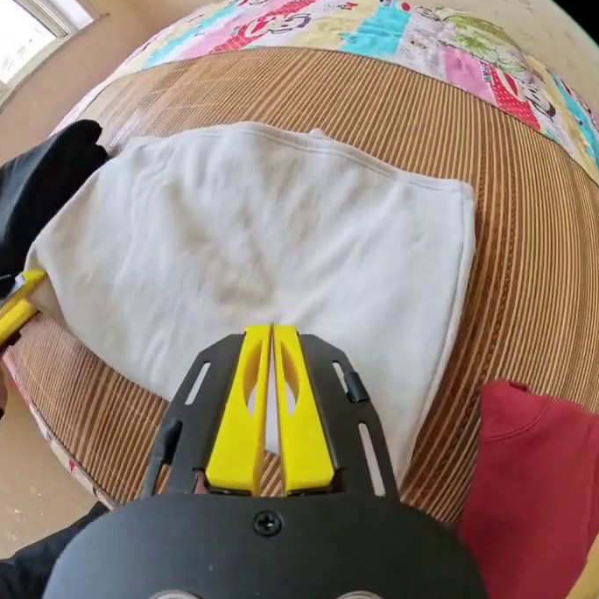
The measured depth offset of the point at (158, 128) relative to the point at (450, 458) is 0.155 meters.
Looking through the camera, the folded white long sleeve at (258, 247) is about 0.208 meters away.
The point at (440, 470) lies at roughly 0.165 meters from the camera.
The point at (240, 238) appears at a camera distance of 0.210 meters.
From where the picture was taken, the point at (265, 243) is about 0.209 meters away.
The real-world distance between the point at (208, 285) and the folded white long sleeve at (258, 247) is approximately 0.054 meters.
